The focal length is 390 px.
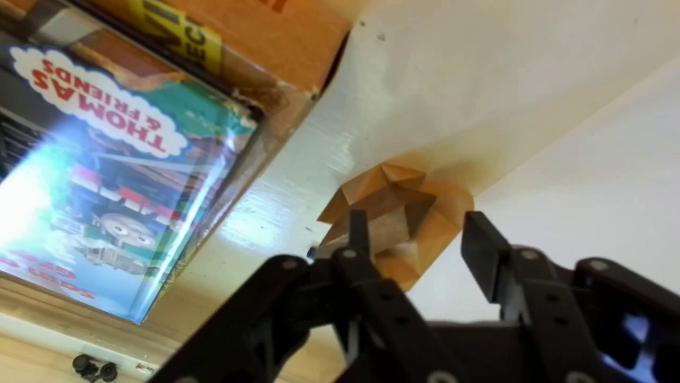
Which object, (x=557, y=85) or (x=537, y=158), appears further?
(x=537, y=158)

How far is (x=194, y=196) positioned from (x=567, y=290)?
135mm

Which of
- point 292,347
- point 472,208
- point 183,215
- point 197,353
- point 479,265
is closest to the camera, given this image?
point 197,353

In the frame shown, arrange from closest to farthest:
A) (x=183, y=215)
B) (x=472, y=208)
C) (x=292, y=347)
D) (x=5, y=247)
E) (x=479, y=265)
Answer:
(x=292, y=347), (x=479, y=265), (x=183, y=215), (x=472, y=208), (x=5, y=247)

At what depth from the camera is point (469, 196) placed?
21.4 centimetres

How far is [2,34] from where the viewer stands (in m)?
0.118

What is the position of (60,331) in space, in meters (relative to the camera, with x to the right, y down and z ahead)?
(-0.251, 0.123, 0.347)

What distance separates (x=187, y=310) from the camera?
409 mm

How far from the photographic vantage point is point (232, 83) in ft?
0.414

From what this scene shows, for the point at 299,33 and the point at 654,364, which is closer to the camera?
the point at 654,364

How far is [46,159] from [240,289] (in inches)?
4.69

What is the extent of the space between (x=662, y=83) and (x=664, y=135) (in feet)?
0.094

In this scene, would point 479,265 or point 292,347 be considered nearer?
point 292,347

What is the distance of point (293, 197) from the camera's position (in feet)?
0.825

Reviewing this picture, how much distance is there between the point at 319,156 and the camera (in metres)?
0.218

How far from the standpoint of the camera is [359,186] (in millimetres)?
215

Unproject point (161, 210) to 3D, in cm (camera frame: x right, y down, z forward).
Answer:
(-8.1, 0.8, 17.4)

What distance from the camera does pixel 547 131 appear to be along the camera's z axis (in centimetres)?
17.7

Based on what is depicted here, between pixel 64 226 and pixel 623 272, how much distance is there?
0.812ft

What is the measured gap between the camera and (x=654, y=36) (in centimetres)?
13.9

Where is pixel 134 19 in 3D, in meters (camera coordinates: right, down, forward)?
(-0.061, -0.051, 0.115)

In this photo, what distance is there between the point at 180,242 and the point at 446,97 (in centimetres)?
14.5

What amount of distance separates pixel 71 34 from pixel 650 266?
0.989 feet
